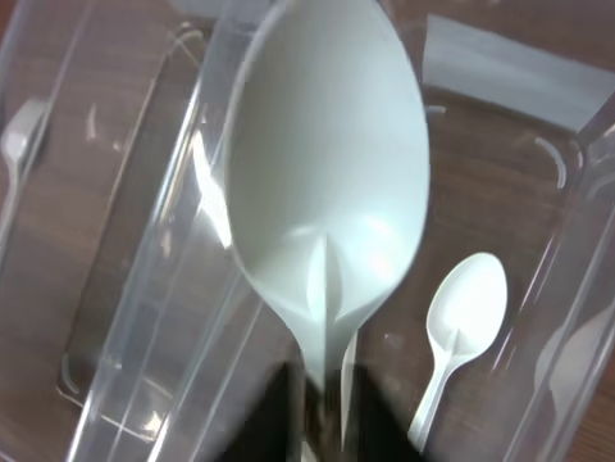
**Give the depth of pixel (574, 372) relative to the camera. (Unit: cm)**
21 centimetres.

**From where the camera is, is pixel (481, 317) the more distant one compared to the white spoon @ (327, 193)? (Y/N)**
Y.

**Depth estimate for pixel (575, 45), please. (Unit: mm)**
234 millimetres.

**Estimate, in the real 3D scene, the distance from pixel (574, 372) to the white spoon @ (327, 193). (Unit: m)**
0.21 metres.

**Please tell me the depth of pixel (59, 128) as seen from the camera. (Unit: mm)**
343 millimetres.

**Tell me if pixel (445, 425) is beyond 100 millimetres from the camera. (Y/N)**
Y.

